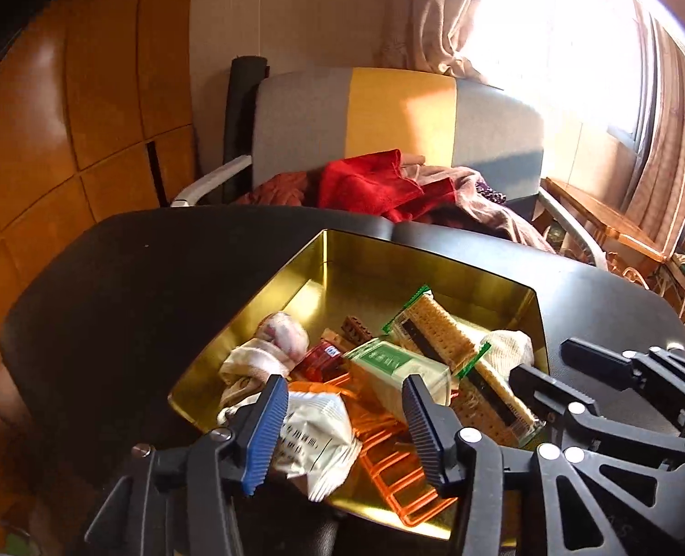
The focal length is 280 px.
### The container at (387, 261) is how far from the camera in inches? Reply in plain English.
Looks like 13.5 in.

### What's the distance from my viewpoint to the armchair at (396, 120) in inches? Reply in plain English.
Somewhere near 33.9 in.

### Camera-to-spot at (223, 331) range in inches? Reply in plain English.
Close to 8.5 in.

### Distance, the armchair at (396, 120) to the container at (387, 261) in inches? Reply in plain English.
Roughly 29.8 in.

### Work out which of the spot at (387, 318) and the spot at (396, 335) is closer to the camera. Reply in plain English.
I'd say the spot at (396, 335).

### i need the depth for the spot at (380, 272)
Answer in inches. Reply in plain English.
14.0 in, roughly.

